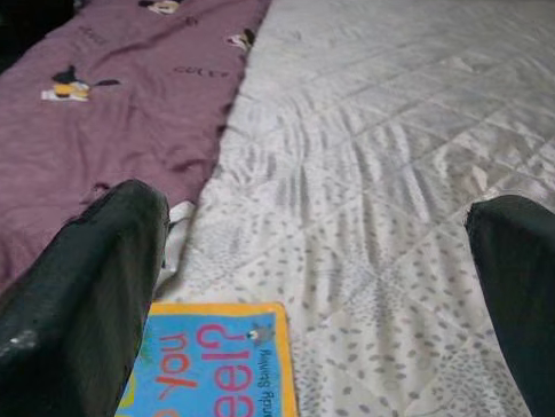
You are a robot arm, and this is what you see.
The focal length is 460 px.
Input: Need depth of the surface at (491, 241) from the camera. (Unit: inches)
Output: 3.7 in or so.
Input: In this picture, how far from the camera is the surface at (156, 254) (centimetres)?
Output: Close to 9.4 cm.
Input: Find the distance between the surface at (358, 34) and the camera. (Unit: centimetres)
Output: 103.5 cm.
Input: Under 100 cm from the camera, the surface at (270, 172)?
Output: yes
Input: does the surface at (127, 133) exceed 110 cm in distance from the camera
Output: no
